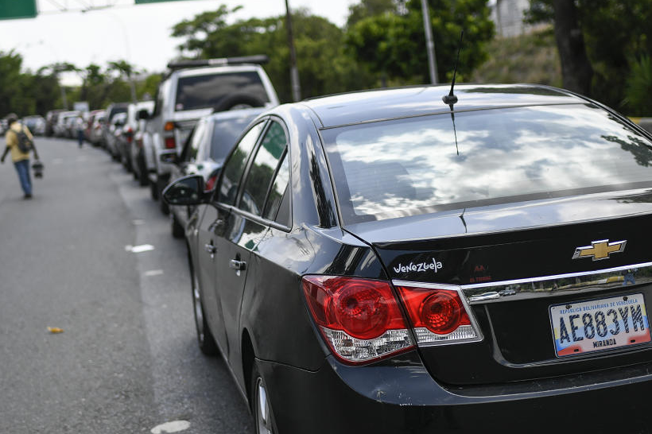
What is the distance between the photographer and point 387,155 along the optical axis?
11.0 feet

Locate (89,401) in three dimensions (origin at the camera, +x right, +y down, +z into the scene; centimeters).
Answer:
(-142, 110, 515)

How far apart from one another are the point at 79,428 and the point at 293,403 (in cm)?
233

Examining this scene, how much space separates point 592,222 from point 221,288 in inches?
84.8

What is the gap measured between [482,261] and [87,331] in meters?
4.94

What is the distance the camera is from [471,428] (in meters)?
2.54

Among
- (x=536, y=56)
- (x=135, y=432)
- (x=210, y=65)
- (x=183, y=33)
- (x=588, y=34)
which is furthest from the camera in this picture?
(x=183, y=33)

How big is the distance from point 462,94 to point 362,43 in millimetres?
36062

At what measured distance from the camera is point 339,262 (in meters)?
2.69

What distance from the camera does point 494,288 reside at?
2.58 metres

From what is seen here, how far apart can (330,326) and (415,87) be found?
185 centimetres

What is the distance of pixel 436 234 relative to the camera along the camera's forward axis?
2646 mm

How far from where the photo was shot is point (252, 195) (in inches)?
161

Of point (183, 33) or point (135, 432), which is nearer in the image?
point (135, 432)

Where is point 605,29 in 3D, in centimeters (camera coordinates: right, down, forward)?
(660, -442, 2040)

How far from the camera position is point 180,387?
531 cm

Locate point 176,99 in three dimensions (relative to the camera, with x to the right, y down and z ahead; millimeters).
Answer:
(-2399, -1877, 13720)

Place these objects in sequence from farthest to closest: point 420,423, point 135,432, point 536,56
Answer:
point 536,56
point 135,432
point 420,423

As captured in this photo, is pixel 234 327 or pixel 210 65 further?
pixel 210 65

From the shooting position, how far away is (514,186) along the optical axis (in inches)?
122

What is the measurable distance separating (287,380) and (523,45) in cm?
4736

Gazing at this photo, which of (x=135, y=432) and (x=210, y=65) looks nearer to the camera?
(x=135, y=432)

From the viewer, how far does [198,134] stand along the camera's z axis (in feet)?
34.4
